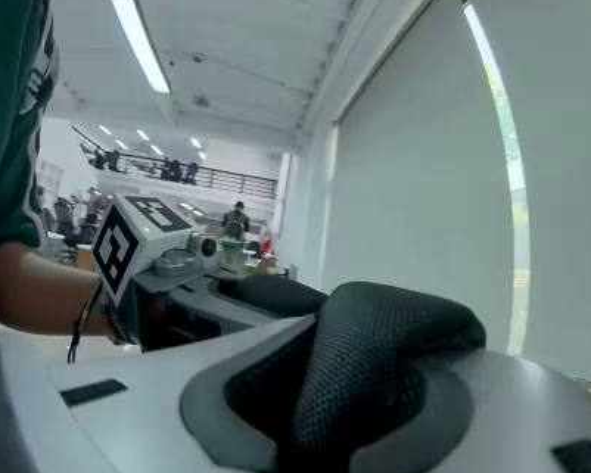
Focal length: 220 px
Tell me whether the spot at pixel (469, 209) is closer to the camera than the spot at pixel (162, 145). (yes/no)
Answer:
Yes.
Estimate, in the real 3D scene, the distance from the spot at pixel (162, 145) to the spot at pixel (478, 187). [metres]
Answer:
4.87 metres.
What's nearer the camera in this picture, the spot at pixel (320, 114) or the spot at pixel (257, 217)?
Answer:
The spot at pixel (320, 114).
